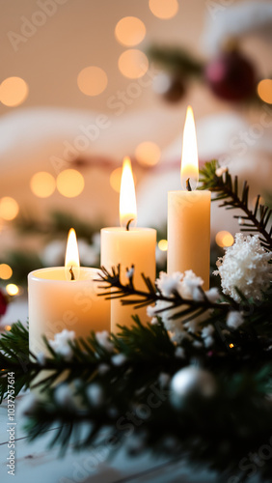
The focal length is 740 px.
how long is the thing, the candle top rim @ [63, 270]
Answer in meters. -> Approximately 0.054 m.
how long is the thing, the silver ornament ball @ [191, 384]
Answer in meters. -> Approximately 0.024 m.
I'd like the distance from the camera to the candle top rim @ [63, 270]. Answer in meters. -> Approximately 0.578 m.
